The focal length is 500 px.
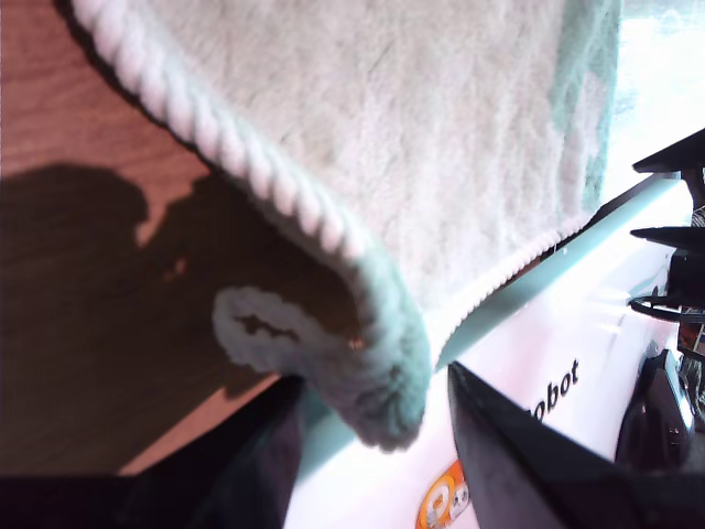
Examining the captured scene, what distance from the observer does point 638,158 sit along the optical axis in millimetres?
344

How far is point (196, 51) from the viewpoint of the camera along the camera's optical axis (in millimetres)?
117

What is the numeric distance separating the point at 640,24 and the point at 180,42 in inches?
11.69

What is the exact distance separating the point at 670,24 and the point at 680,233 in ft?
0.58

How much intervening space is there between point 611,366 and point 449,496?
0.682ft

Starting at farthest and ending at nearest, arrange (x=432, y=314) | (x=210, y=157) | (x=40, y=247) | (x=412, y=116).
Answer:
(x=432, y=314) → (x=412, y=116) → (x=210, y=157) → (x=40, y=247)

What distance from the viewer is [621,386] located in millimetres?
409

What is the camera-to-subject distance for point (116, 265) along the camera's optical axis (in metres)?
0.12

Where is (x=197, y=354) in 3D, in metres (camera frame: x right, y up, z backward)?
(-0.044, -0.023, -0.134)

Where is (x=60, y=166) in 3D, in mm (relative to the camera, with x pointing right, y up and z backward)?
(-61, 21, -103)

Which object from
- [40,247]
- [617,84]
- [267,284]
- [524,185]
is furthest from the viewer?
[617,84]

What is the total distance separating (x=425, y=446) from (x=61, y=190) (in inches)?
6.90

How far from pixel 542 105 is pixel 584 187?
7.5 centimetres

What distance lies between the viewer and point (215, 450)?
88mm

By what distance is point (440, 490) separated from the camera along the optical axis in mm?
234

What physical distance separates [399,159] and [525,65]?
0.286ft

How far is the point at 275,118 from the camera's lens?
0.14m

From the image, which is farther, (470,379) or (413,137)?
(413,137)

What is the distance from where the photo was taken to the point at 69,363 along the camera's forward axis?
0.367 ft

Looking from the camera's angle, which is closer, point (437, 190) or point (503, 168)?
point (437, 190)

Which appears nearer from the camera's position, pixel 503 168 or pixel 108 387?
pixel 108 387

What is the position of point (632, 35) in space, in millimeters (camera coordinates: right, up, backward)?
(161, 139, -296)

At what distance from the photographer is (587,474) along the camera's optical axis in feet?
0.25
